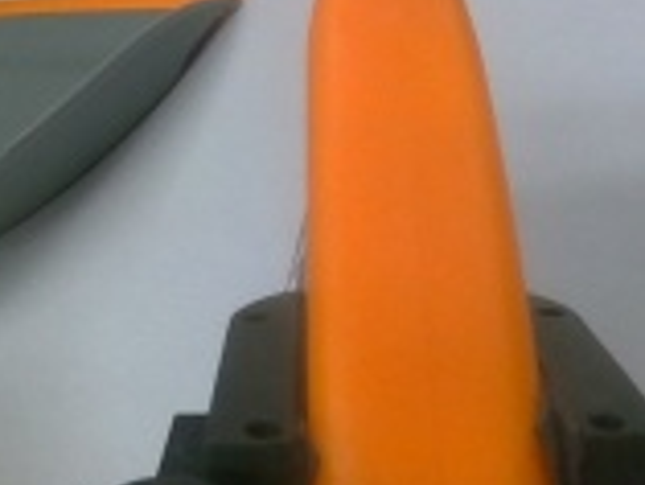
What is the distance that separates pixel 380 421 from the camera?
0.08 metres

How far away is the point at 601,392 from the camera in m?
0.08

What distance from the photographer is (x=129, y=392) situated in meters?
0.22

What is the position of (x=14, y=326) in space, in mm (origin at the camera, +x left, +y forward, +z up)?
(88, 252, -24)

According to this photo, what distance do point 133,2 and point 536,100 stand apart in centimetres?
17.0

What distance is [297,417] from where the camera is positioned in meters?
0.08

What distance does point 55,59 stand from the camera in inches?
12.94

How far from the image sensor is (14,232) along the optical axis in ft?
0.92

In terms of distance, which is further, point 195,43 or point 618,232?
point 195,43

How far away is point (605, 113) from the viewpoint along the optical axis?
0.20 metres

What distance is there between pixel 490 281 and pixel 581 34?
15.4cm

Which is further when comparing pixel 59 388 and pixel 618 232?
pixel 59 388

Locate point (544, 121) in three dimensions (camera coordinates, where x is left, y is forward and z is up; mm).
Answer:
(-51, 208, 27)

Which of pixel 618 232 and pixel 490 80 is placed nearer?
pixel 618 232

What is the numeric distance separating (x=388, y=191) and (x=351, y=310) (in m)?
0.01

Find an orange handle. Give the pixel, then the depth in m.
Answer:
[412,129], 0.087 m

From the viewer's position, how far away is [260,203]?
0.24 meters
